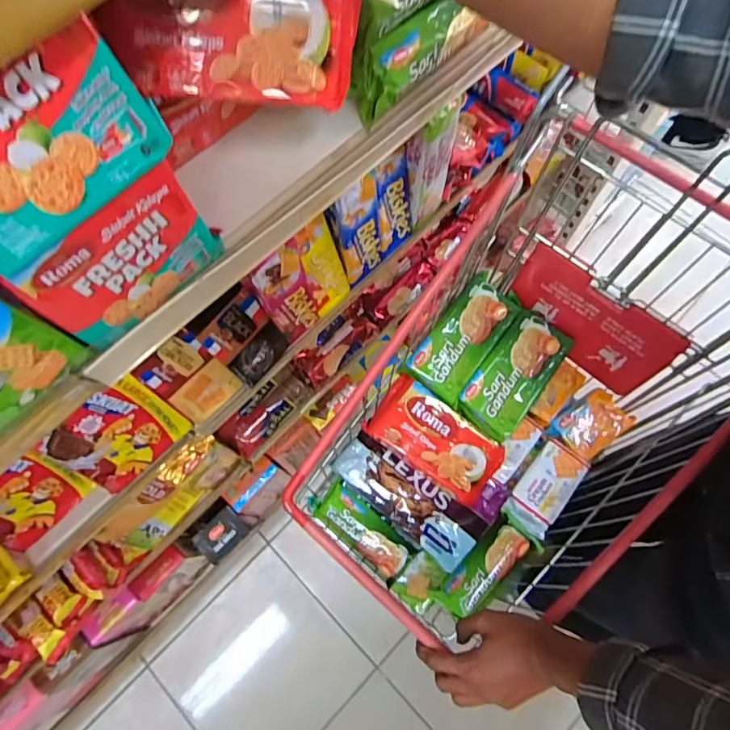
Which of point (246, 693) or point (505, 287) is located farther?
point (246, 693)

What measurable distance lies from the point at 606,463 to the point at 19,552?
869mm

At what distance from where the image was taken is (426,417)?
743mm

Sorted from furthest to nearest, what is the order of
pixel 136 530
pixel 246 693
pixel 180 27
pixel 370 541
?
pixel 246 693, pixel 136 530, pixel 370 541, pixel 180 27

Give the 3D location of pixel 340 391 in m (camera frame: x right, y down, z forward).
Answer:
(-0.053, 0.057, 1.051)

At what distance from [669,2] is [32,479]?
0.731 meters

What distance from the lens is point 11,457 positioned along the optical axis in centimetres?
40.7

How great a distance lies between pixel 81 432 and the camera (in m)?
0.566

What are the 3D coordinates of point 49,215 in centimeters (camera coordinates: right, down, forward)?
(-19.4, -9.2, 29.9)

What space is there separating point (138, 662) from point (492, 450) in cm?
113.5

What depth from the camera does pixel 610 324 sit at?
0.725 meters

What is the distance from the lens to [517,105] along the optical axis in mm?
720

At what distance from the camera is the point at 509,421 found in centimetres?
72.7

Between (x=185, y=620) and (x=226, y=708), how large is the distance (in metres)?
0.324

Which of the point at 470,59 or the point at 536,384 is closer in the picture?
the point at 470,59

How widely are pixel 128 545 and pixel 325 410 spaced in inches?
17.39

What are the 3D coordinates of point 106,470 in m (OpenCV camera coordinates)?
(-0.324, 0.132, 0.609)

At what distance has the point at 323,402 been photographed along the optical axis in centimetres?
103.3

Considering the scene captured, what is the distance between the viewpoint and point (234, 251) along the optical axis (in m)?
0.450

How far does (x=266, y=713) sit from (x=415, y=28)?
5.589ft

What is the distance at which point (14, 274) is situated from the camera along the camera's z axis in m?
0.309

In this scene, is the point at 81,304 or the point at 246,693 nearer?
the point at 81,304

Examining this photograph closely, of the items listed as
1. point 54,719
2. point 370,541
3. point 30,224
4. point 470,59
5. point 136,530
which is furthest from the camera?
point 54,719
